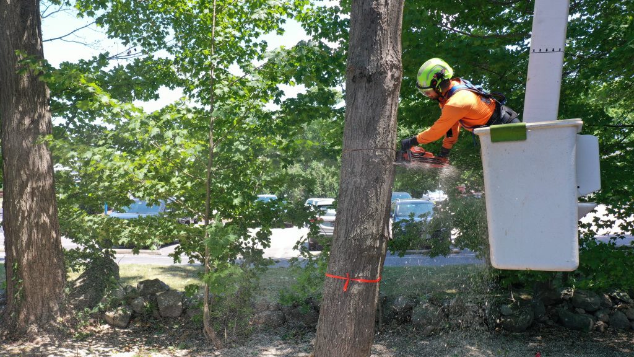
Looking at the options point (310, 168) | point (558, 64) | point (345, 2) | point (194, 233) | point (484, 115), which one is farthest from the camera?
point (310, 168)

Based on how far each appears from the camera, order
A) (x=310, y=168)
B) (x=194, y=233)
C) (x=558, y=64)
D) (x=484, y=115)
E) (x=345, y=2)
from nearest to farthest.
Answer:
(x=558, y=64) → (x=484, y=115) → (x=194, y=233) → (x=345, y=2) → (x=310, y=168)

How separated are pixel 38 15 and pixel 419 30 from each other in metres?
4.51

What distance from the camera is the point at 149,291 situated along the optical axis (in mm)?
6500

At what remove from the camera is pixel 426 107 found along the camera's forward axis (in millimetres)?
5855

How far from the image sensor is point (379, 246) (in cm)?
309

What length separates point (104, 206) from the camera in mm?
5586

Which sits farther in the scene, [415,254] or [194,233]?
[415,254]

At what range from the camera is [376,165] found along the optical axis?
3.05m

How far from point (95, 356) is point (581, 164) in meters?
4.82

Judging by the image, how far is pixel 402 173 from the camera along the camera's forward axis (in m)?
5.05

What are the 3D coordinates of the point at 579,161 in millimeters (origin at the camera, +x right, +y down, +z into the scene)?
(1355, -88, 2520)

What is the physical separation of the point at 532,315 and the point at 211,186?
4.32 meters

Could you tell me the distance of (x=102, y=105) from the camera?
4.66 metres

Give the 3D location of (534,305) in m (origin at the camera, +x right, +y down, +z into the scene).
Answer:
(2.86, 1.67, 6.43)

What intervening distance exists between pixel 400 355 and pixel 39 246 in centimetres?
425

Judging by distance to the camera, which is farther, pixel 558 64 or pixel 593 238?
pixel 593 238

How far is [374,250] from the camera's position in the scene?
10.0 ft

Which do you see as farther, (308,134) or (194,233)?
(308,134)

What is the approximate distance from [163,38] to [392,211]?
181 inches

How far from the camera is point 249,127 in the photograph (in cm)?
527

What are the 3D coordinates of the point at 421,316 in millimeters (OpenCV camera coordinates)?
(1302, 1719, 6098)

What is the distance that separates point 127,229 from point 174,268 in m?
6.10
